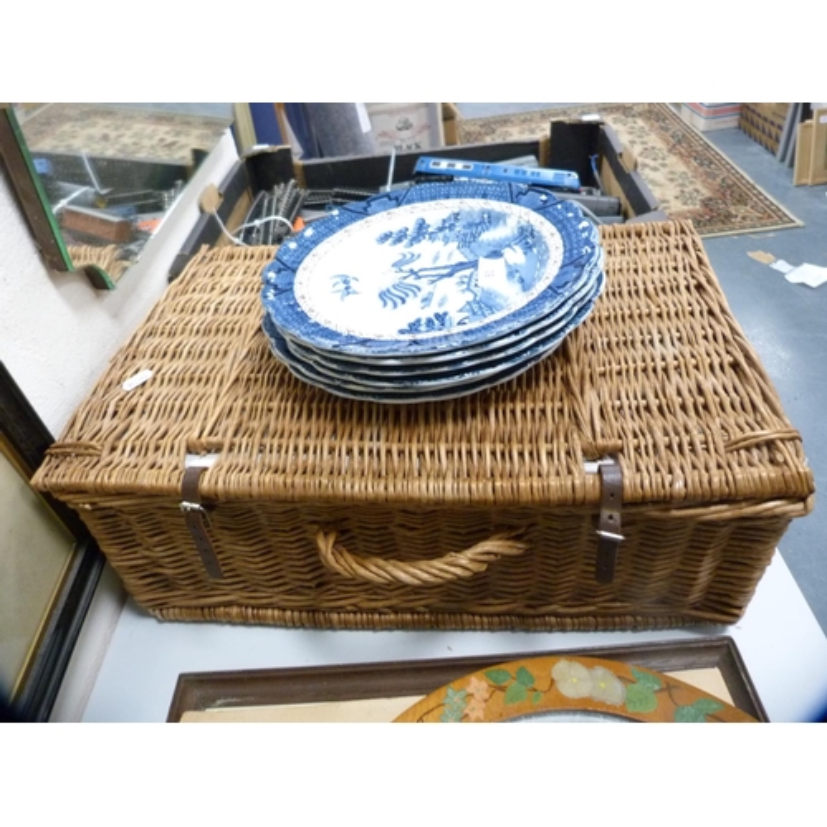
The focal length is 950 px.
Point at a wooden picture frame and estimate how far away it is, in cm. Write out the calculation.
Location: (435, 677)
Edges: (172, 697), (743, 662)
Span in pixels = √((743 - 172)² + (697 - 662)²) = 572 px
Physical span ≈ 42.9 cm
Distance from the camera = focal length × physical span / span in pixels = 950 × 42.9 / 572 = 71.2 cm
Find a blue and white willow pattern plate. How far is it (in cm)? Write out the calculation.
Location: (430, 291)
Edges: (265, 325), (599, 255)
Span in pixels = √((599 - 265)² + (325 - 255)²) = 341 px
Physical span ≈ 25.4 cm
Distance from the camera = focal length × physical span / span in pixels = 950 × 25.4 / 341 = 70.8 cm
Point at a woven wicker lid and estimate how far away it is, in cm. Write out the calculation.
Location: (452, 447)
Edges: (75, 414), (776, 394)
Span in pixels = √((776 - 75)² + (414 - 394)²) = 701 px
Physical span ≈ 49.7 cm
Distance from the camera = focal length × physical span / span in pixels = 950 × 49.7 / 701 = 67.4 cm
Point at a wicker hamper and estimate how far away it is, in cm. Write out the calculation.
Location: (445, 473)
Edges: (35, 480), (803, 460)
Span in pixels = √((803 - 35)² + (480 - 460)²) = 768 px
Physical span ≈ 54.9 cm
Distance from the camera = focal length × physical span / span in pixels = 950 × 54.9 / 768 = 67.9 cm
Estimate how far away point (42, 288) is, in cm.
71.8
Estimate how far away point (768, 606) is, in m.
0.741
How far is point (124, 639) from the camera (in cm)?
77.4
